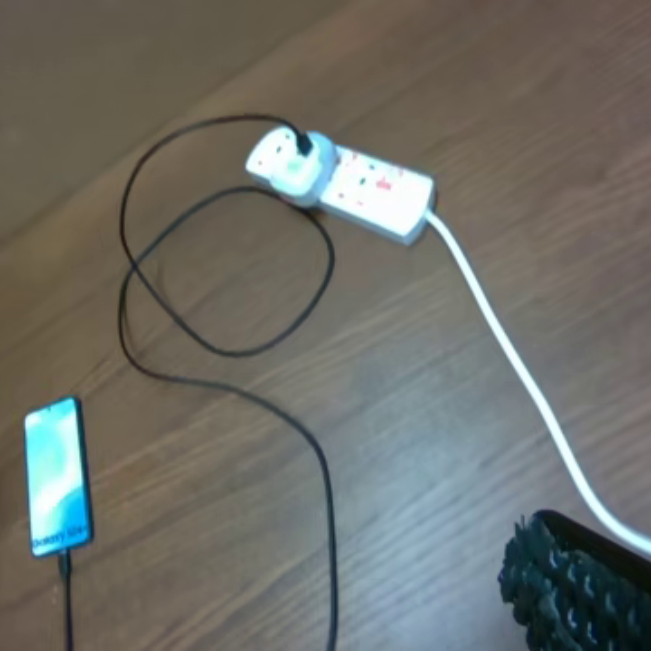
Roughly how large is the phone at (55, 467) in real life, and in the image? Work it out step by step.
True size ≈ 15.6 cm
Endpoints: (50, 405), (63, 549)
Size in pixels = √((63 − 50)² + (549 − 405)²) = 145 px
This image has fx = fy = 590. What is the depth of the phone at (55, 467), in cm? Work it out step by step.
Distance = focal length × true size ÷ size in pixels = 590 × 15.6 ÷ 145 = 63.5 cm
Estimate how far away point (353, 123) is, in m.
0.640
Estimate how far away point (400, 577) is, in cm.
46.8
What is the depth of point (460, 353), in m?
0.509
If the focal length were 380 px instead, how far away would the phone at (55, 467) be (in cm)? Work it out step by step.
Distance = focal length × true size ÷ size in pixels = 380 × 15.6 ÷ 145 = 40.9 cm
